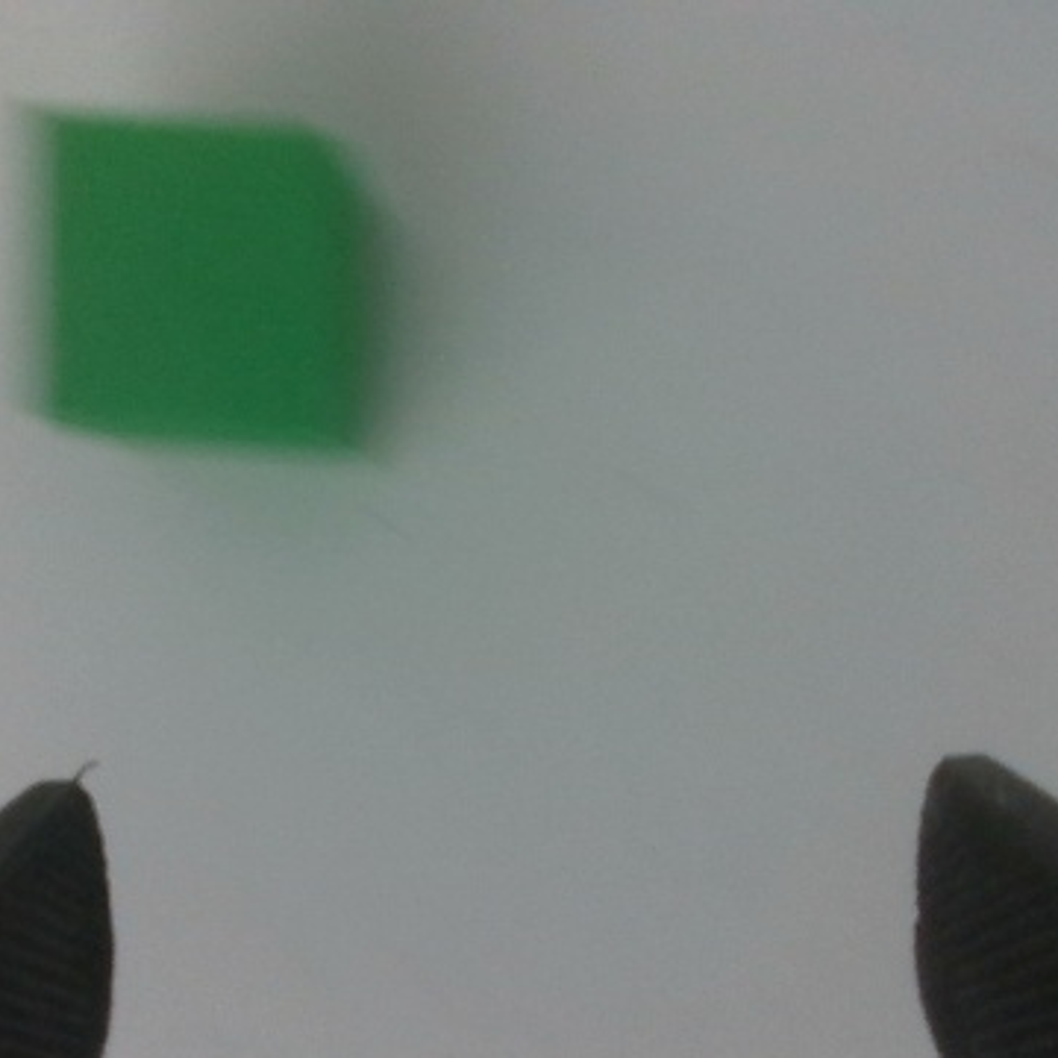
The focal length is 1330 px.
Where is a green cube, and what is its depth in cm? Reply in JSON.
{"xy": [210, 280], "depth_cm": 20.5}
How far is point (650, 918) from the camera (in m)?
0.256
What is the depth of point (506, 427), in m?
0.259
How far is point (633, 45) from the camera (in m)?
0.257
